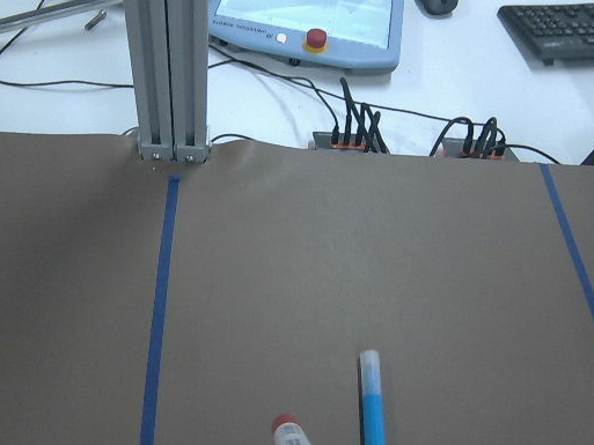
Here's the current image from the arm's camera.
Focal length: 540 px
- What is the depth value of pixel <506, 265>? Report lengths in mm. Return JSON.
- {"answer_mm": 537}
- Tell me how far into the scene pixel <511, 254> sits, measured from the camera. Report lengths in mm. Return JSON.
- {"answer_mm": 546}
- Distance, pixel <264, 130> to pixel <64, 184>? Report lengths in mm. Return JSON.
- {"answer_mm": 314}
- At what distance from the camera does pixel <313, 325> appear? Report lengths in mm. Return JSON.
- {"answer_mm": 461}
